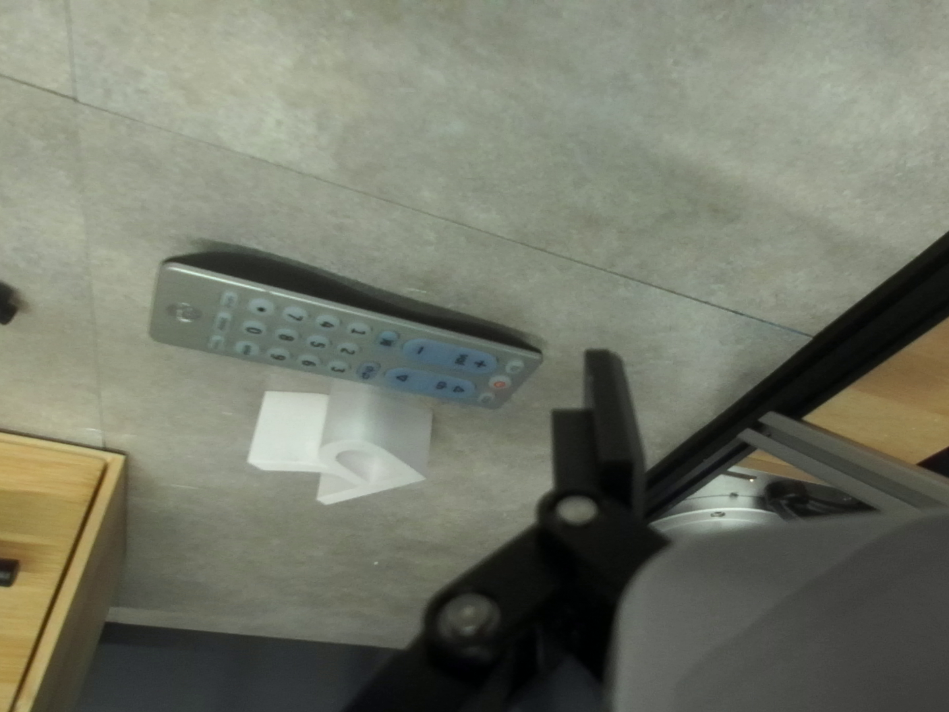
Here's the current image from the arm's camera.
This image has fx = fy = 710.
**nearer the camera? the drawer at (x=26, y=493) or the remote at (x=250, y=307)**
The remote

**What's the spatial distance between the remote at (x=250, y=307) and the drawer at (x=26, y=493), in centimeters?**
About 21.1 cm

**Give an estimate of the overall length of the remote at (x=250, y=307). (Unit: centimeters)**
About 14.9 cm

